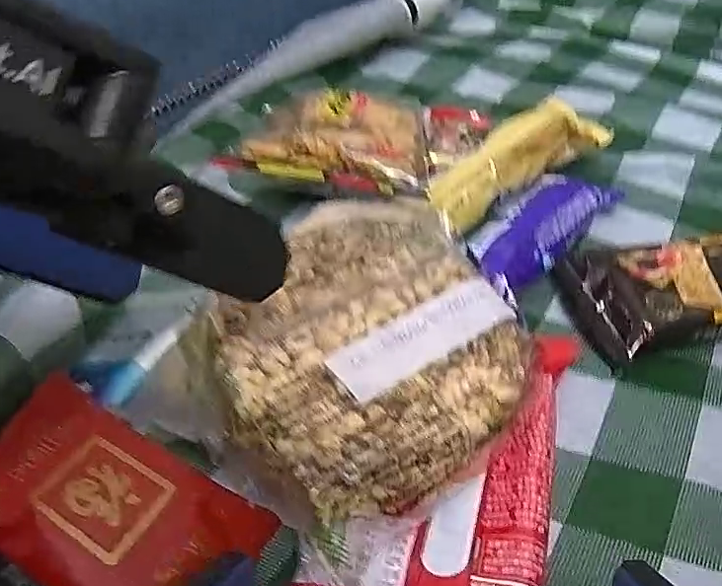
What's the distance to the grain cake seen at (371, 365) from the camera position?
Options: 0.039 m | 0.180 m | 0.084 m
0.180 m

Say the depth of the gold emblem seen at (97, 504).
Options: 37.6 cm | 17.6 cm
17.6 cm

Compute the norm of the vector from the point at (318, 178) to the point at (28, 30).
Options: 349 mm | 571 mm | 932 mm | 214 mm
214 mm

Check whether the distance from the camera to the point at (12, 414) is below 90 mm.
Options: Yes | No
No

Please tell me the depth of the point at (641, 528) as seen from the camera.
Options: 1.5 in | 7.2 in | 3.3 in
7.2 in

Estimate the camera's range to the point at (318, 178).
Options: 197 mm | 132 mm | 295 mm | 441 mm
295 mm

